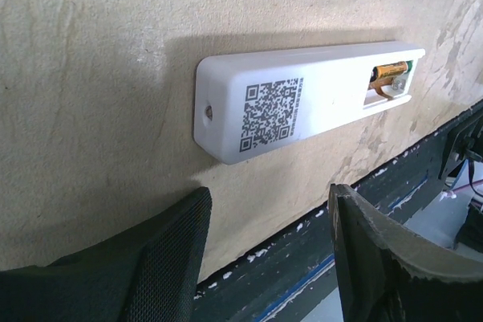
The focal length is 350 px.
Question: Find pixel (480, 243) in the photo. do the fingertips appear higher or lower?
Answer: Higher

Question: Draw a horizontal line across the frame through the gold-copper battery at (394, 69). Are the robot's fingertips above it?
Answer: Nope

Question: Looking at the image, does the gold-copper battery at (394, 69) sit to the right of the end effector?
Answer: Yep

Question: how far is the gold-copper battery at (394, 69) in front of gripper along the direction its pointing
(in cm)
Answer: ~7.2 cm

